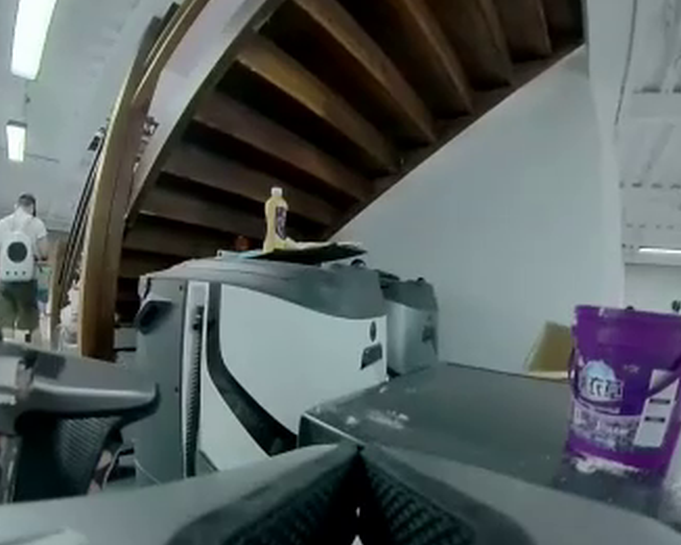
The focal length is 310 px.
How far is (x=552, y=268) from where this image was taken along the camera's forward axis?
1.389 m

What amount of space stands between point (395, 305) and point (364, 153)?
2.893 ft

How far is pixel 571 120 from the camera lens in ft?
4.522

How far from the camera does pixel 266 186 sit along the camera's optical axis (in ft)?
5.423

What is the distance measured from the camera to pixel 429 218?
5.825 ft

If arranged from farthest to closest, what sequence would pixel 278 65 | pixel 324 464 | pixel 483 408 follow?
pixel 278 65 → pixel 483 408 → pixel 324 464

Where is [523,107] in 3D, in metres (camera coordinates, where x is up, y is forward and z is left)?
(0.945, 1.511, -1.009)

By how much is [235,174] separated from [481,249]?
1.323m

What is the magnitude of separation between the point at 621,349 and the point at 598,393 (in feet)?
0.186

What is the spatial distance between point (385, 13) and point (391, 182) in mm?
1011

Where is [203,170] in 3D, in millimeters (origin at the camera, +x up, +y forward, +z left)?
(472, 1372, 628)

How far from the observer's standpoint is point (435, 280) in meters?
1.719

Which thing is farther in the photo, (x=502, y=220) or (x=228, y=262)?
(x=502, y=220)

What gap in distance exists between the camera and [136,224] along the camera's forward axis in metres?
1.488

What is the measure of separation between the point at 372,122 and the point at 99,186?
1.373 meters

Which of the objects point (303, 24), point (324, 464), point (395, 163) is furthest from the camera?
point (395, 163)

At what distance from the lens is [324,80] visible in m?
1.295

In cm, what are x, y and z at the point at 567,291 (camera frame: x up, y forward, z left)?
(-8.2, 134.3, -112.0)

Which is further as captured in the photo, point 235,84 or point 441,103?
point 441,103

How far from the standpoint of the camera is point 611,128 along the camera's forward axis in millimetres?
1659

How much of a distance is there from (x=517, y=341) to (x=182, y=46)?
7.197 ft

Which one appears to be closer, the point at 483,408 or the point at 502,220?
the point at 483,408

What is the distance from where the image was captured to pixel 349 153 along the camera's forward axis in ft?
5.499
